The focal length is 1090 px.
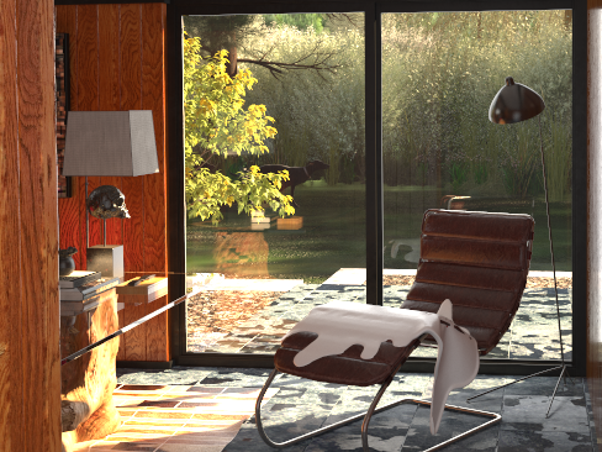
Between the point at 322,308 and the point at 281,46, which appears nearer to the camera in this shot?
the point at 322,308

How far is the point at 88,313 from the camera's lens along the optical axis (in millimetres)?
4065

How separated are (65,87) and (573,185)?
270 centimetres

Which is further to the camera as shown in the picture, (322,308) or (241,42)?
(241,42)

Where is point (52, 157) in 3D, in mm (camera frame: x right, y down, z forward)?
(-454, -127, 2044)

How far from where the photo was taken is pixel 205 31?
5.79 metres

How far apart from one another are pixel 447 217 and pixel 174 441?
1.60 meters

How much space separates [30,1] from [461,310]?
3.29m

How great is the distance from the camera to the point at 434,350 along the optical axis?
18.8 feet

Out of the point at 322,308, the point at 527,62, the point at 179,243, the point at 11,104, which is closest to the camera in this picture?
the point at 11,104

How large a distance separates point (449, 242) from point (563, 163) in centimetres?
85

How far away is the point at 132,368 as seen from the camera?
19.6ft

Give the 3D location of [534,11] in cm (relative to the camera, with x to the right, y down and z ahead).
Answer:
(119, -109, 545)

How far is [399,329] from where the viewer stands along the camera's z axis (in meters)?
4.27

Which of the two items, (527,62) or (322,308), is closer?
(322,308)

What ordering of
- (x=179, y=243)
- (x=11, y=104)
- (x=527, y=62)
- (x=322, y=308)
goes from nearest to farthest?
1. (x=11, y=104)
2. (x=322, y=308)
3. (x=527, y=62)
4. (x=179, y=243)

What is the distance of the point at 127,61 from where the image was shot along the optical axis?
581 centimetres

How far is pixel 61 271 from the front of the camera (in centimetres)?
449

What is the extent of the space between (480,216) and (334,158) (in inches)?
38.6

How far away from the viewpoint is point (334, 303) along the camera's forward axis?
4658 mm

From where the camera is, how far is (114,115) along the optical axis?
4665 mm

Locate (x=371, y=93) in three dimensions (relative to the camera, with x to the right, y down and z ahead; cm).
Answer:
(37, -69, 562)

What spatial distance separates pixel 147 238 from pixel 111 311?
183cm
